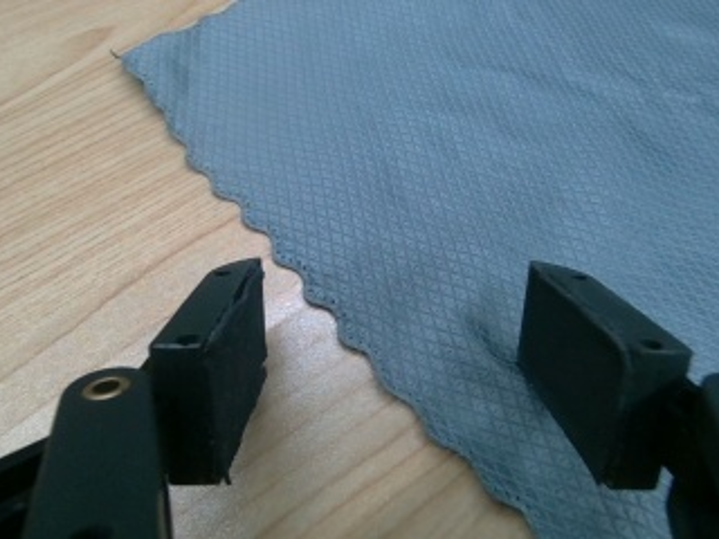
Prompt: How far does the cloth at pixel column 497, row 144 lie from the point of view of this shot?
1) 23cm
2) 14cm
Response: 2

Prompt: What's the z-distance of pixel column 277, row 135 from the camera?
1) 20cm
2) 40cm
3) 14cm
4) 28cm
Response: 3

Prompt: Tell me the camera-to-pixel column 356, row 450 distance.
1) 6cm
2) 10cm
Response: 2

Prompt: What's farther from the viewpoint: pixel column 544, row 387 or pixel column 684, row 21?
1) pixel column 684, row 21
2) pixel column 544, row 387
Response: 1

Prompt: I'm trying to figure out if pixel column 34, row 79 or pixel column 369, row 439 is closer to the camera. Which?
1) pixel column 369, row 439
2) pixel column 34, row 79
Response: 1

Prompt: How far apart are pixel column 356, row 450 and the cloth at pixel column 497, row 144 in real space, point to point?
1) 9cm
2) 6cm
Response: 1

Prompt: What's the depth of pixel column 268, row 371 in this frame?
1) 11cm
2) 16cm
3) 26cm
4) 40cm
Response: 1

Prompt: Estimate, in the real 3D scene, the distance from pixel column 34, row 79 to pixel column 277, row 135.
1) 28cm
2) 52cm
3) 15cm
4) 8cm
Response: 4

